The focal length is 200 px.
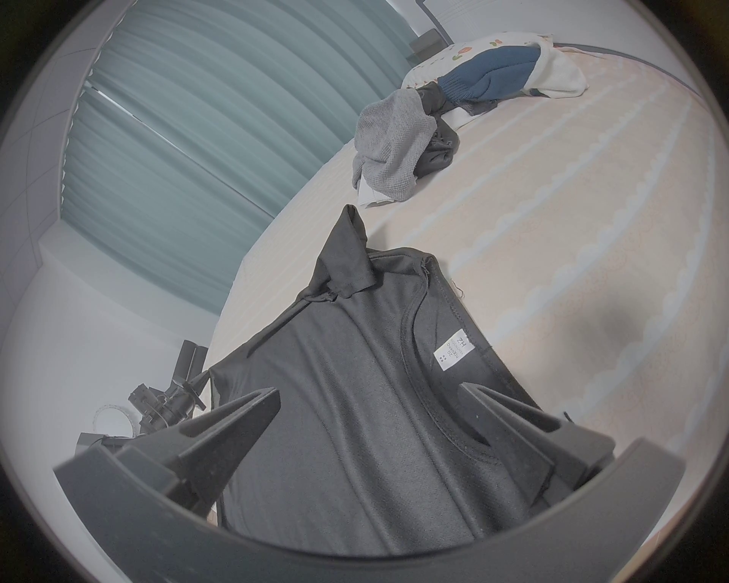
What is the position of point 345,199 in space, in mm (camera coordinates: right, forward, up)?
(-45, 450, 226)

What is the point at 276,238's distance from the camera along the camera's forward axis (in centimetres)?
78.9

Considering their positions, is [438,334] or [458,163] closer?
[438,334]

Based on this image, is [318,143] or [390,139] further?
[318,143]

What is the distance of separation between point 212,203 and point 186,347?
5.341 feet

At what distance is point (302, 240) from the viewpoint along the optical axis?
0.519 metres

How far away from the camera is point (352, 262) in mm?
230

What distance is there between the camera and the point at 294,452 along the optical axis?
0.194m

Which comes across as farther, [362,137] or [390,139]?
[362,137]

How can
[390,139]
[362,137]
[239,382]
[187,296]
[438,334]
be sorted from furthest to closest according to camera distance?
[187,296]
[239,382]
[362,137]
[390,139]
[438,334]

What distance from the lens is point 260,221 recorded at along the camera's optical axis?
144.1 centimetres

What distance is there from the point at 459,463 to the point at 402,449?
0.151 feet

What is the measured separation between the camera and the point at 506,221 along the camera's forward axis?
6.25 inches

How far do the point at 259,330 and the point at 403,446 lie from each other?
16.19 inches

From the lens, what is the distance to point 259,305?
0.512 m

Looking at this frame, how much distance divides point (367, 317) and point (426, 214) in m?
0.152

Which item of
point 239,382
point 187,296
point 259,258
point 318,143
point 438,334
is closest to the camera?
point 438,334

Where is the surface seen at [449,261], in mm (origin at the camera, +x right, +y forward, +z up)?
(86, 185, 30)

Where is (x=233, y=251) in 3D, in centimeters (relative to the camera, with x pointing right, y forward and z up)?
(-119.5, 158.3, 37.1)

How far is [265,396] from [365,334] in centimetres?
13.4

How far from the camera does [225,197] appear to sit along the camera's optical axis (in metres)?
1.231

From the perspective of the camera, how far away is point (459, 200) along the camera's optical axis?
0.210 m

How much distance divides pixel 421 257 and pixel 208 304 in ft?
8.815
